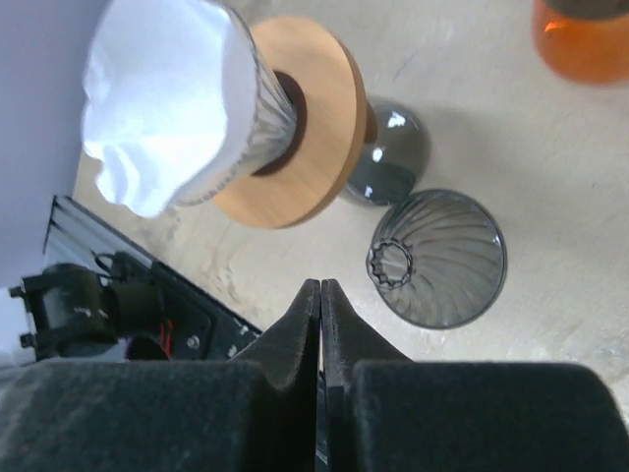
> Which of these two is further from the camera: pixel [414, 318], pixel [595, 81]?
pixel [414, 318]
> Is pixel [82, 159] out past 300 millimeters from the camera? Answer yes or no.
yes
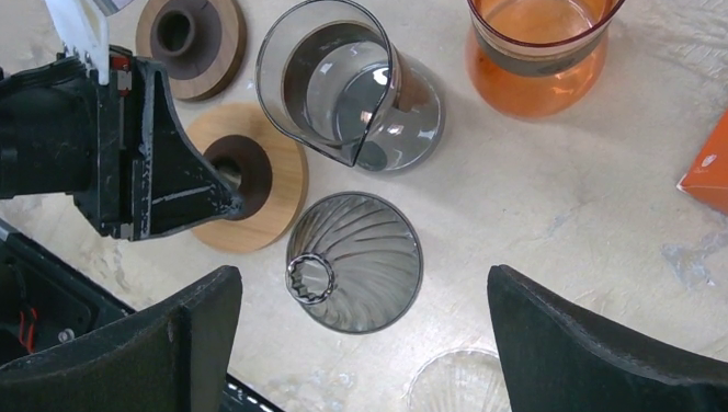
> Which of these two is further from the camera: pixel [61, 164], pixel [599, 67]?
pixel [599, 67]
> Is pixel [222, 147] out past 600 millimeters from the camera? Answer yes or no.
no
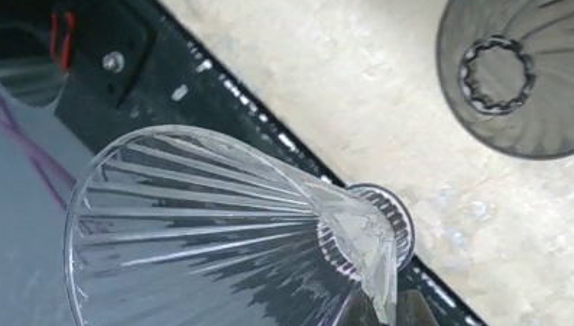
> Which of these two is further from the camera: pixel [509, 44], pixel [229, 264]?
pixel [509, 44]
> Is pixel [38, 164] out past 300 millimeters from the camera? Answer yes or no.
yes
